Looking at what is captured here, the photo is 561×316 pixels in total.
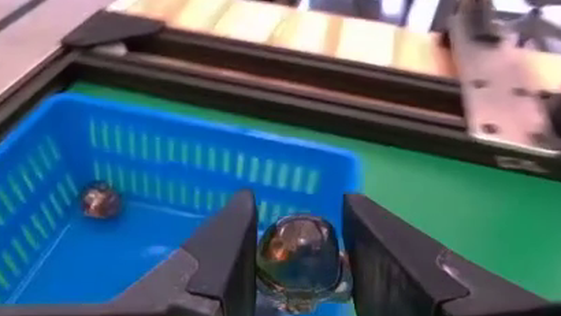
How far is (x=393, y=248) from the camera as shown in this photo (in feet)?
0.252

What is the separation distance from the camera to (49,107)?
0.654 ft

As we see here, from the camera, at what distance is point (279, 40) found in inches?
14.29

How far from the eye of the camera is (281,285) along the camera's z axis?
0.304 feet

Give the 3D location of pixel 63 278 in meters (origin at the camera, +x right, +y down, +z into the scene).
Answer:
(-0.099, 0.055, 0.199)

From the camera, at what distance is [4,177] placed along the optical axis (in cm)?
17.9

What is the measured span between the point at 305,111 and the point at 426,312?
226mm

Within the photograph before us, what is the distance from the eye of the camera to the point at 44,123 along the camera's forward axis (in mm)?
198

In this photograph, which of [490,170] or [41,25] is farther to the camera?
[41,25]

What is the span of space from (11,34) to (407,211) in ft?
6.884

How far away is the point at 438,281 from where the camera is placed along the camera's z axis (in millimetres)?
66

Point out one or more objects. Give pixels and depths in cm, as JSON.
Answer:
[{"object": "blue bin", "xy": [23, 223], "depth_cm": 19.0}, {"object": "dark glassy trinket", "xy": [296, 256], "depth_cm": 9.2}]

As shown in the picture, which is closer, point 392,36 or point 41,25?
point 392,36

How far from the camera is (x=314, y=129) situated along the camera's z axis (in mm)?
289

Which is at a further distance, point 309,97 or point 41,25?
point 41,25

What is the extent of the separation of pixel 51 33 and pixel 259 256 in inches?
83.39

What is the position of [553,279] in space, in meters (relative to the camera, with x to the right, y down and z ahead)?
(0.135, 0.060, 0.227)

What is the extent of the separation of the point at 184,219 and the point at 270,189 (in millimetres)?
51
